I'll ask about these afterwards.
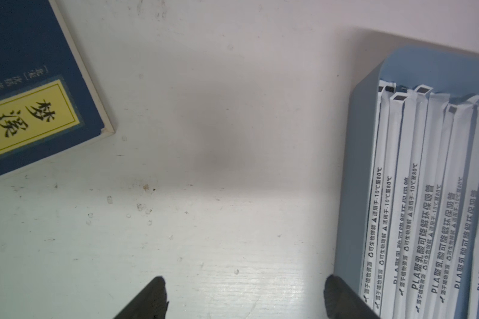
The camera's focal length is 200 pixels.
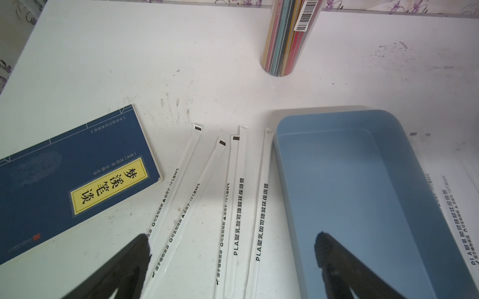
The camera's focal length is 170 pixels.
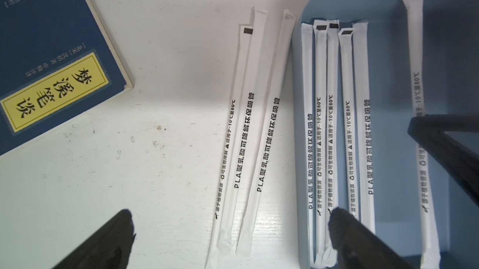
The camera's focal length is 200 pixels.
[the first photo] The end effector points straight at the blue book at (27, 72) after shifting 0.150 m to the left and 0.083 m up.
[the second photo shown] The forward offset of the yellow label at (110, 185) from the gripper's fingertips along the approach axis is 0.112 m.
